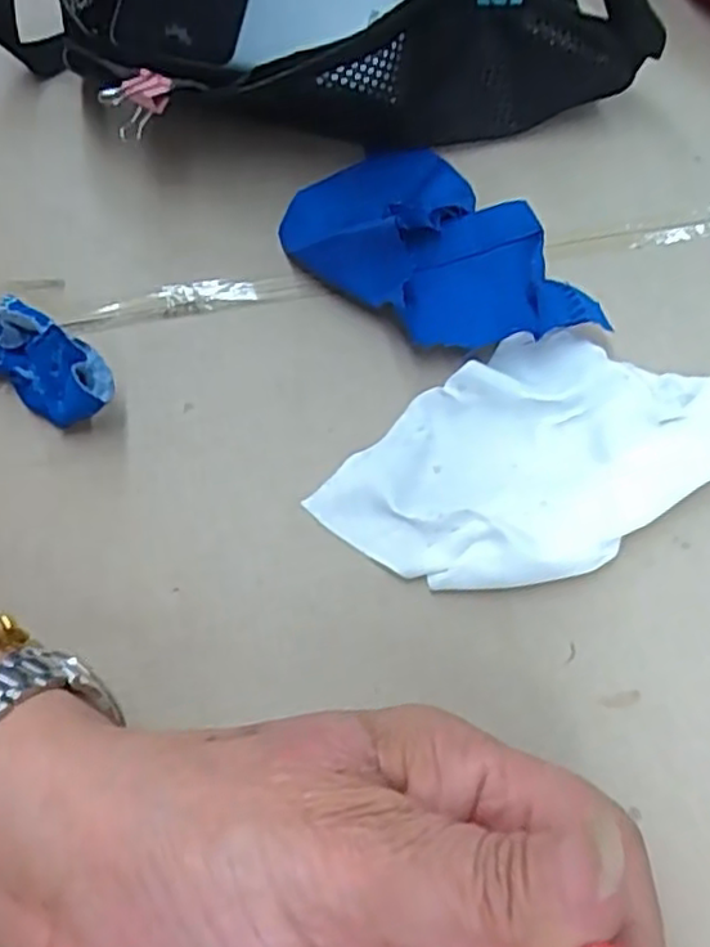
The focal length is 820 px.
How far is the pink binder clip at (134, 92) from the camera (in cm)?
32.1
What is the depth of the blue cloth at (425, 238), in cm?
31.2
